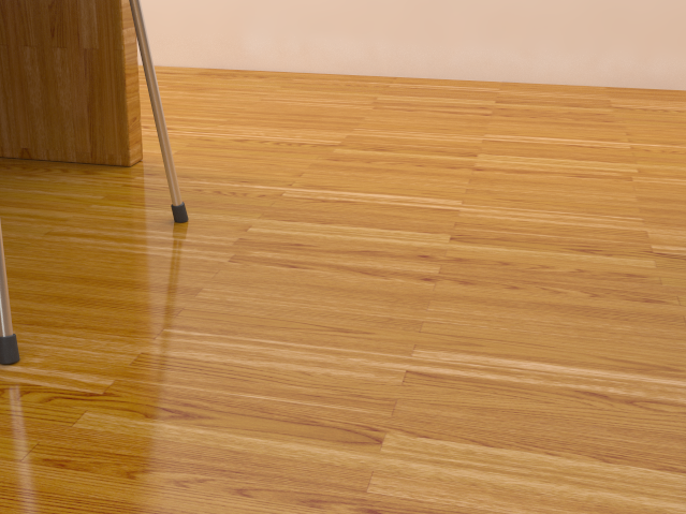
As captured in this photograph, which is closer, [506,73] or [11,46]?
[11,46]

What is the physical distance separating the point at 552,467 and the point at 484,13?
1.65 m

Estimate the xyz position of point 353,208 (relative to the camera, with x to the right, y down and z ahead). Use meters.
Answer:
(0.01, -0.06, 1.23)

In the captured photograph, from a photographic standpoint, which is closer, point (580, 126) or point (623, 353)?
point (623, 353)

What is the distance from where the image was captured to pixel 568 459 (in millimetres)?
664

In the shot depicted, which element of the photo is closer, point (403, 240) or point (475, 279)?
point (475, 279)

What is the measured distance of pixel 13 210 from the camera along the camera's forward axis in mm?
1181

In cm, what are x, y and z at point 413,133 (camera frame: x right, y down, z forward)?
(12, -21, 166)

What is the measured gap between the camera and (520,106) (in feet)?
6.27

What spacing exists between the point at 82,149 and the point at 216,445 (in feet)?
2.79

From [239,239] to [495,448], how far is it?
0.50m

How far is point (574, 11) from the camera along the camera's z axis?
2.12 meters

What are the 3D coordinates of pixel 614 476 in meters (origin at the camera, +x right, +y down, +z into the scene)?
(0.18, 0.15, 0.65)

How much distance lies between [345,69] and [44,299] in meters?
1.46

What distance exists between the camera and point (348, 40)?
2.23 m

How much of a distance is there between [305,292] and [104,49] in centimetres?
60

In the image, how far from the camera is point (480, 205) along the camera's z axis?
4.11ft

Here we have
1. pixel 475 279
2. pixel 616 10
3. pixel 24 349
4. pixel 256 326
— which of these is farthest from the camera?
pixel 616 10

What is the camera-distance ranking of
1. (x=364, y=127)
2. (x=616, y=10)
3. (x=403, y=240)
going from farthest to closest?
(x=616, y=10) > (x=364, y=127) > (x=403, y=240)

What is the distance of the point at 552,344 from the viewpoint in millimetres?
845

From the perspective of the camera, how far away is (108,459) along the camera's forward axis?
0.64 m

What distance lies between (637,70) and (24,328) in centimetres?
165

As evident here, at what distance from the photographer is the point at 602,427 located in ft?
2.33
